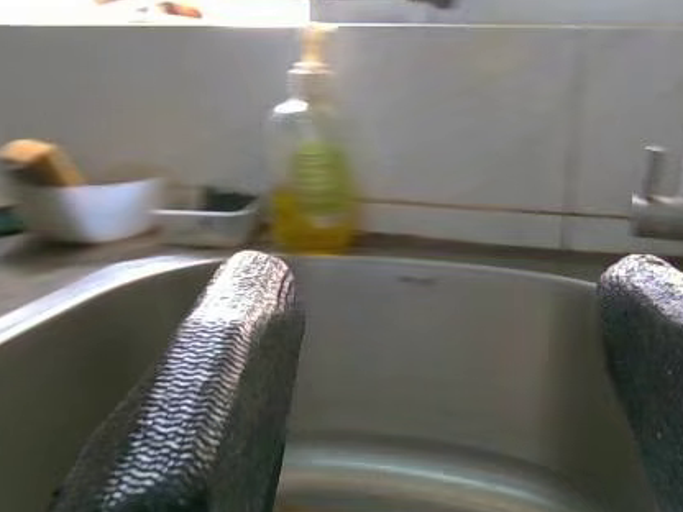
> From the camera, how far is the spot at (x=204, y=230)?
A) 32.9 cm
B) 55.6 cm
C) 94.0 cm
B
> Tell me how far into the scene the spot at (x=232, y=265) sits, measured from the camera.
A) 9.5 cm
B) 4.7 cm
A
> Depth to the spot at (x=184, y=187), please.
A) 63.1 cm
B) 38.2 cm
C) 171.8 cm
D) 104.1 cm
A
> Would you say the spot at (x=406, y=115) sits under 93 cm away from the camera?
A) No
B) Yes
B
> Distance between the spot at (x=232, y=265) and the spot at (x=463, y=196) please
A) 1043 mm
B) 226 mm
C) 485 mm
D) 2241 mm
C
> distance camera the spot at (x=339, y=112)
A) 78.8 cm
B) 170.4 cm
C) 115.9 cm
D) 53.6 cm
D
